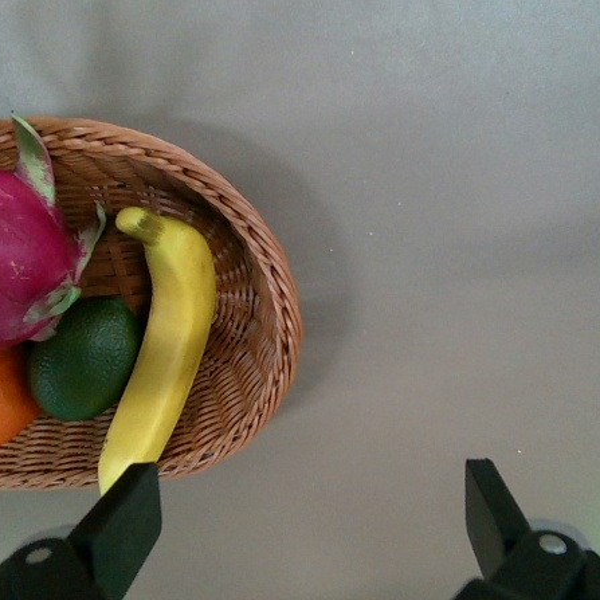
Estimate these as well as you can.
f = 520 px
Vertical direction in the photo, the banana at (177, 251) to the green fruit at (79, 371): down.
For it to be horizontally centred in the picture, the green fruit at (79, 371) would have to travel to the right.
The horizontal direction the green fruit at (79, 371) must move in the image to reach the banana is right.
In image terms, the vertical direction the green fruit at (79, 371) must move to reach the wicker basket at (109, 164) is up.
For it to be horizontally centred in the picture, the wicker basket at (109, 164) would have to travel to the right.
